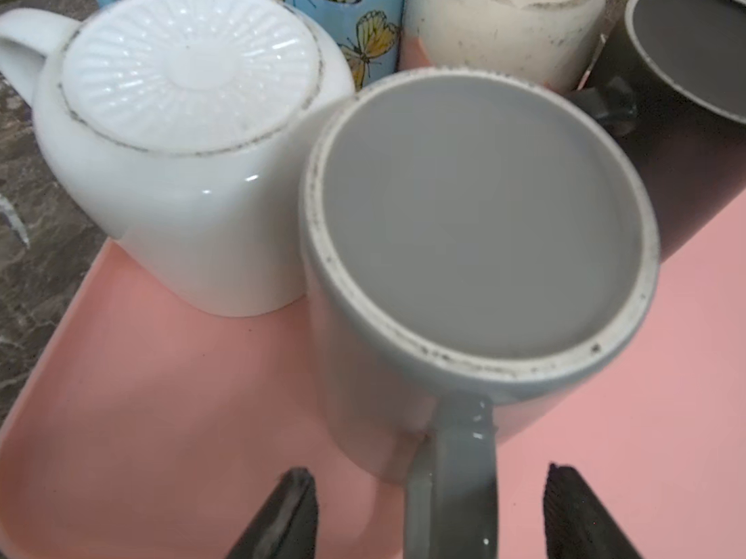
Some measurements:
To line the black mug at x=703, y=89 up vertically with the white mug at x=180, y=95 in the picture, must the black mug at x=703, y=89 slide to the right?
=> no
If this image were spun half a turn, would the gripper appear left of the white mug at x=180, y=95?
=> yes
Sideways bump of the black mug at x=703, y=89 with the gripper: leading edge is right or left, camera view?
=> right
